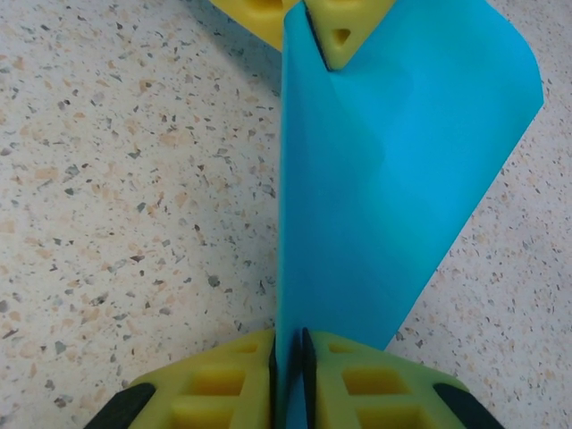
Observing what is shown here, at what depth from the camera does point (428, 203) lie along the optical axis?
0.458 ft

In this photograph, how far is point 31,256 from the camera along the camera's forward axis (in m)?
0.089

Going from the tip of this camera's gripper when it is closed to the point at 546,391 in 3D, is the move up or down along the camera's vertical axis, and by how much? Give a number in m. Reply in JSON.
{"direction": "down", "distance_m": 0.041}

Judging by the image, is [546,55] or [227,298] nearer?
[227,298]

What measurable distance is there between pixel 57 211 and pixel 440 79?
0.141 m

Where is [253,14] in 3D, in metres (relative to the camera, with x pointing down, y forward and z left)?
(-0.051, 0.087, 0.008)

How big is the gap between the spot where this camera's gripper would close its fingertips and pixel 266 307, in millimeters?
21

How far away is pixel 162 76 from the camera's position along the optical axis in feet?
0.390

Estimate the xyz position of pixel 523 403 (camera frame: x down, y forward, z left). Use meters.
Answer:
(0.077, 0.144, -0.098)

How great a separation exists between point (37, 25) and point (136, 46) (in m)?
0.028

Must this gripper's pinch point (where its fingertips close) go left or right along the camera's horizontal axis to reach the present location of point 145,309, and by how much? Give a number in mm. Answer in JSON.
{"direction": "left", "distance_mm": 41}

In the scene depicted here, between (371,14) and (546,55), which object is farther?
(546,55)

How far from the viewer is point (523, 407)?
0.143 metres

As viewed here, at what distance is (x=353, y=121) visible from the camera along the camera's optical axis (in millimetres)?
120

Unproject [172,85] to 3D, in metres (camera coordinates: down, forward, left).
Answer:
(-0.046, 0.120, 0.039)

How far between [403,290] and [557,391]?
95mm

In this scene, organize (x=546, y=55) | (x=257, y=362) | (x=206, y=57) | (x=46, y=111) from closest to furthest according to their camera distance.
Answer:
(x=257, y=362) < (x=46, y=111) < (x=206, y=57) < (x=546, y=55)

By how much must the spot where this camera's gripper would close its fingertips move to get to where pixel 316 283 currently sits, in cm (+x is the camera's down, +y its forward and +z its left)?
(-1.5, 1.1, -0.7)

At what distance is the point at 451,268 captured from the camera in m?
0.149

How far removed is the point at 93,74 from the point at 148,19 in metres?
0.031

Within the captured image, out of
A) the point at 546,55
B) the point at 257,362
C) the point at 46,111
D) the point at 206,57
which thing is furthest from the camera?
the point at 546,55

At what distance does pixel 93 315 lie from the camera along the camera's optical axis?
0.091 m

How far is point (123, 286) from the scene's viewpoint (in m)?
0.096

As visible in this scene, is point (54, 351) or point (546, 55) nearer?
point (54, 351)

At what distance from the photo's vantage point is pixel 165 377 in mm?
65

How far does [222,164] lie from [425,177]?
3.13 inches

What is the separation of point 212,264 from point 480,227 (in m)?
0.127
